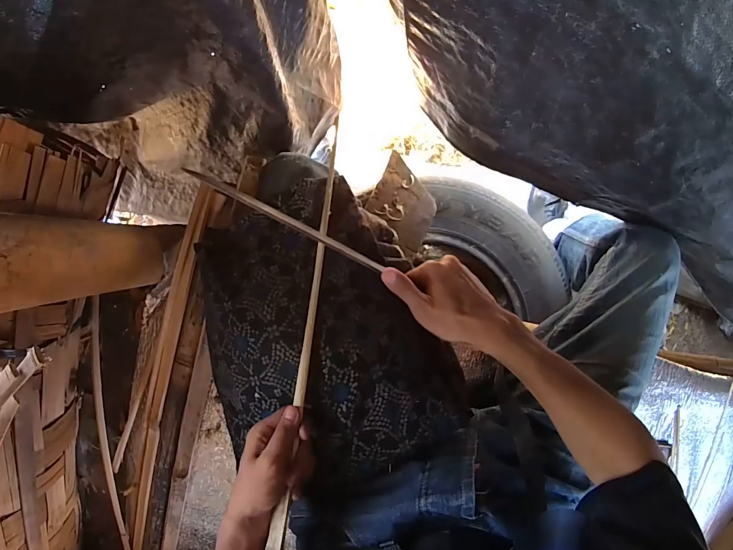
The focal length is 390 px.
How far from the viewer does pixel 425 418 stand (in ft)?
1.20

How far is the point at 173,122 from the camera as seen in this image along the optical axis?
525 mm

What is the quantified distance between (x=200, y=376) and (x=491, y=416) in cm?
38.4

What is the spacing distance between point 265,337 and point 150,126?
0.46m

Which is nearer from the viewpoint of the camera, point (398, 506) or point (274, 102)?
point (398, 506)

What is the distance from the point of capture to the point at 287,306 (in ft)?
1.24

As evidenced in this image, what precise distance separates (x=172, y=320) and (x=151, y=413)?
0.520 ft

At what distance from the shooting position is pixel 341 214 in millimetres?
424

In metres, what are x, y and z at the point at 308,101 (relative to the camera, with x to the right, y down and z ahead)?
(-0.085, -0.265, 0.547)

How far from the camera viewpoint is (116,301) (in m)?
0.53

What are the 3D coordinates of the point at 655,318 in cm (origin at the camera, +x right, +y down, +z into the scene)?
(37.7, 6.7, 40.0)

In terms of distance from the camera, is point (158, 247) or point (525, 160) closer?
point (158, 247)

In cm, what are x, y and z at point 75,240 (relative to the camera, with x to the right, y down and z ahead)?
(-25.4, -2.4, 27.1)

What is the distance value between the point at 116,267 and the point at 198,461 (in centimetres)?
34.1

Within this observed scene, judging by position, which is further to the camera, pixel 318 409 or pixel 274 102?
pixel 274 102

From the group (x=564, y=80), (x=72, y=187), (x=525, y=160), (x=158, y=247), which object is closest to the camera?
(x=564, y=80)

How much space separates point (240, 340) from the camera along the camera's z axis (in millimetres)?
383

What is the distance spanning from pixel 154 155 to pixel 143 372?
0.39m

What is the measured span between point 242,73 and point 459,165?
74.8 cm

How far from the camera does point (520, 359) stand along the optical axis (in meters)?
0.35

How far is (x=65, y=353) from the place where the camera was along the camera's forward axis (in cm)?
38.3

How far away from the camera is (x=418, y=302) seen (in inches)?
15.08

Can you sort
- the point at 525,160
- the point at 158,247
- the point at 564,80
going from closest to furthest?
the point at 564,80
the point at 158,247
the point at 525,160
